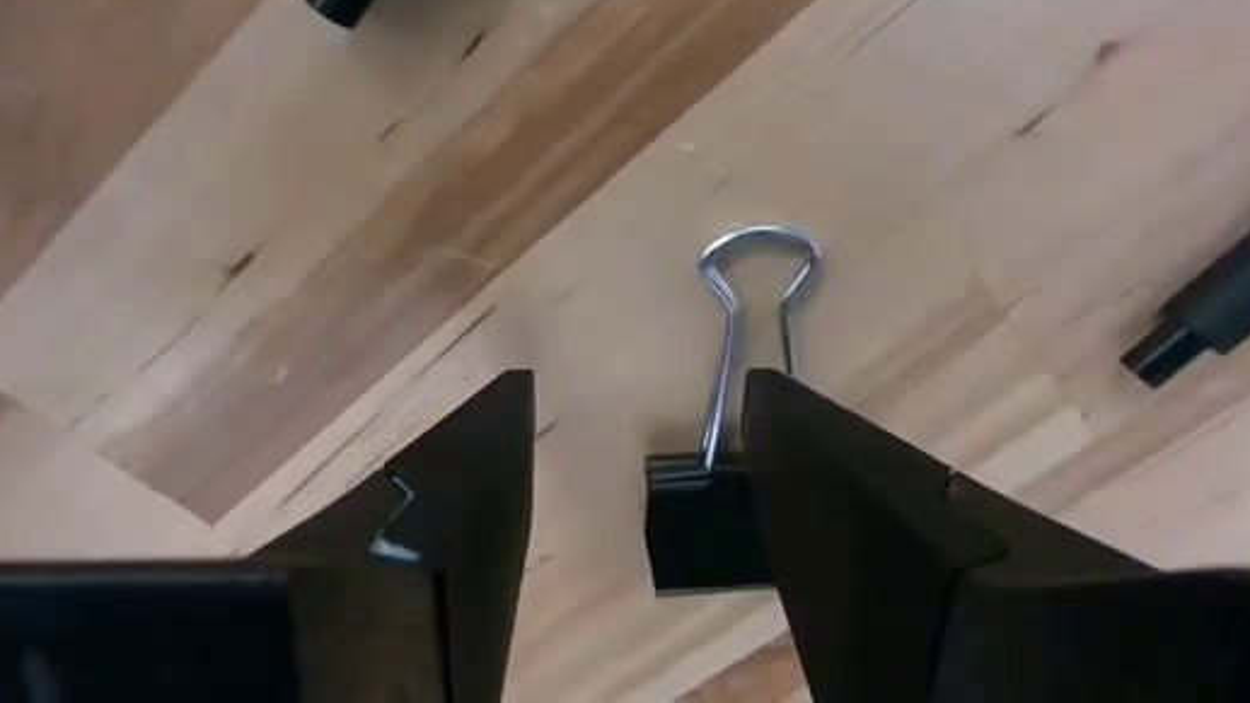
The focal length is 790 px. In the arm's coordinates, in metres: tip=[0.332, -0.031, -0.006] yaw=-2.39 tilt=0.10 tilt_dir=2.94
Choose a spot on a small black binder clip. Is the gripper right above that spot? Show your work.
Small black binder clip: pixel (687, 525)
Going straight down, the gripper lands at: (647, 378)
Offset right in the image ≈ 0.006 m
Offset up in the image ≈ -0.020 m
Image right, in the arm's axes = (cos(yaw), sin(yaw)) = (cos(-2.39), sin(-2.39)) = (-0.731, -0.683)
Image up, in the arm's axes = (-sin(yaw), cos(yaw)) = (0.683, -0.731)
Move = offset right × image right + offset up × image up = 0.006 × (-0.731, -0.683) + (-0.020) × (0.683, -0.731) = (-0.018, 0.011) m
Goal = tip + move = (0.332, -0.031) + (-0.018, 0.011) = (0.314, -0.020) m
Length of the move = √((-0.018)² + 0.011²) = 0.021 m
Lined up (within 0.02 m)? 0.021 ≥ 0.02, so no
